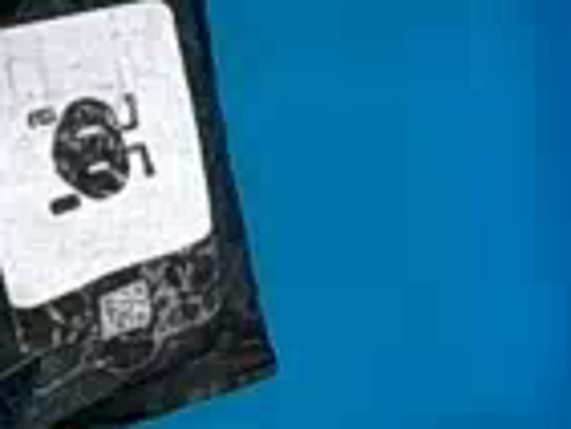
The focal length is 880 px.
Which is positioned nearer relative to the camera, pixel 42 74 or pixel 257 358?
pixel 42 74

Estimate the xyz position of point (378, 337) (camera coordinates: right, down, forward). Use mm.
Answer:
(32, 41, 297)

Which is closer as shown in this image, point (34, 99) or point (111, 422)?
point (34, 99)

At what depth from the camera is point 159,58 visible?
0.22 m

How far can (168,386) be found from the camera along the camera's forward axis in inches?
9.57

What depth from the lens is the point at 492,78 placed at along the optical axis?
28.2 cm

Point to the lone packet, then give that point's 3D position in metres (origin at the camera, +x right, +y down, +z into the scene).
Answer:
[87, 163], at (-0.047, -0.013, 0.215)

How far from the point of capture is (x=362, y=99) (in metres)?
0.27

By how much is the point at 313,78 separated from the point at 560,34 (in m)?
0.08

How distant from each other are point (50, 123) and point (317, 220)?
97mm

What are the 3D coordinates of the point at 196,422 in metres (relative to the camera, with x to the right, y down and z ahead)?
(-0.027, 0.064, 0.283)

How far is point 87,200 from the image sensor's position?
21.7 centimetres

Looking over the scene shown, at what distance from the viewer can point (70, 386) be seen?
0.23m

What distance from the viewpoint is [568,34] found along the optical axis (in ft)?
0.87

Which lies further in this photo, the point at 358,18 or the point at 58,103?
the point at 358,18

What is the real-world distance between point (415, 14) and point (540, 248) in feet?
0.32

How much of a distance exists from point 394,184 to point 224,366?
3.15 inches

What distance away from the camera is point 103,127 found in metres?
0.21
